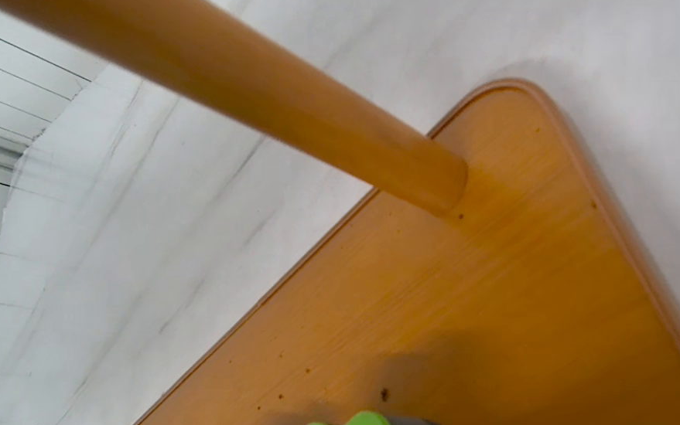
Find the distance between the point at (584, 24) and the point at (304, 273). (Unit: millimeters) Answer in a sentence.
I'd say 103mm.

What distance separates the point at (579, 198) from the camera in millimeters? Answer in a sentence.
It's about 107mm away.

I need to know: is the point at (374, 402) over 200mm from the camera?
no

